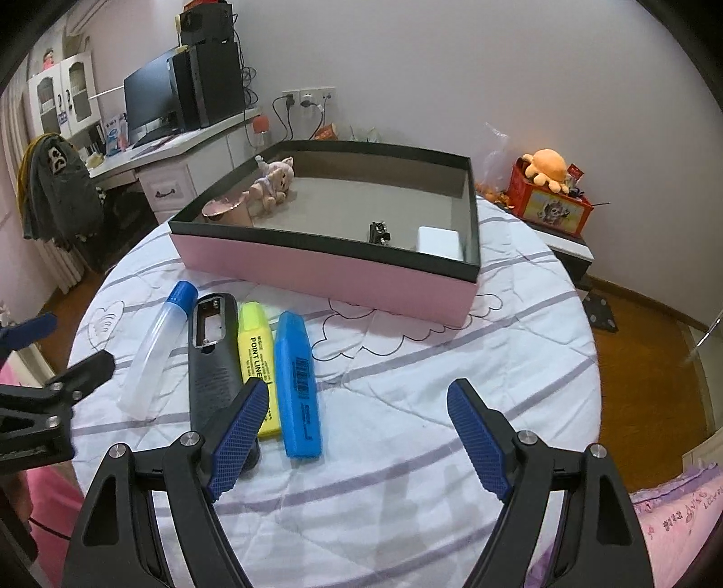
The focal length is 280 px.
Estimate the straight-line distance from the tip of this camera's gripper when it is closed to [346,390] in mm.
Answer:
46

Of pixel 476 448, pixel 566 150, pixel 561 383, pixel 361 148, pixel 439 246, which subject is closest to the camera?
pixel 476 448

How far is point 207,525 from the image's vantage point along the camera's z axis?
0.041 meters

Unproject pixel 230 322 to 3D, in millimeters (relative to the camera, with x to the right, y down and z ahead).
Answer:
(-96, 9, 197)

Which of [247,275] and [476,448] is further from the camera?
[247,275]

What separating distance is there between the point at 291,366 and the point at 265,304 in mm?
75

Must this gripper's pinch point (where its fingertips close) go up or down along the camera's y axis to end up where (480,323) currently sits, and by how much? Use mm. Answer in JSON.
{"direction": "up", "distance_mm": 26}

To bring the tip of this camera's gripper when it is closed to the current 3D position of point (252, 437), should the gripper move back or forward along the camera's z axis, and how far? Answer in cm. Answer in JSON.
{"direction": "back", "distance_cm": 3.8}

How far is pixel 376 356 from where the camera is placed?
0.187m

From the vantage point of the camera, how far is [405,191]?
33.7 cm

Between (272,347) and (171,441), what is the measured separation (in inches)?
3.99

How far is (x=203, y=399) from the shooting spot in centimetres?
15.5

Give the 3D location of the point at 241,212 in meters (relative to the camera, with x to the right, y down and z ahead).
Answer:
(-0.110, -0.092, 0.239)

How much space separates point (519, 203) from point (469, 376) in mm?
975

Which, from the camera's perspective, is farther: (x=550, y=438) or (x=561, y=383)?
(x=561, y=383)

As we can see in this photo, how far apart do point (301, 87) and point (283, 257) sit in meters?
1.146

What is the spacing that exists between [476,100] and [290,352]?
3.697 feet

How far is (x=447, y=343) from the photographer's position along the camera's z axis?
0.192m

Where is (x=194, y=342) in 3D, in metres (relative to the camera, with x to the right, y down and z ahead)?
(-0.121, 0.024, 0.183)

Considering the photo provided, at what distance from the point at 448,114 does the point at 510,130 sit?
25.8 cm

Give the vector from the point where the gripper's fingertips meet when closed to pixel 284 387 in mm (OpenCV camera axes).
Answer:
(-44, 9, 28)

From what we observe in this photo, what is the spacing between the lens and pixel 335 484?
131 millimetres

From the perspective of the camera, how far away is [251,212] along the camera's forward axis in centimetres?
31.1

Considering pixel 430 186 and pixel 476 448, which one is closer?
pixel 476 448

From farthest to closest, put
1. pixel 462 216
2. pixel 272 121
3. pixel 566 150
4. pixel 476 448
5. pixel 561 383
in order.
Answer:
1. pixel 272 121
2. pixel 566 150
3. pixel 462 216
4. pixel 561 383
5. pixel 476 448

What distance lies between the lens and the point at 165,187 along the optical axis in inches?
30.47

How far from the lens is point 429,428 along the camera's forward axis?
0.497 feet
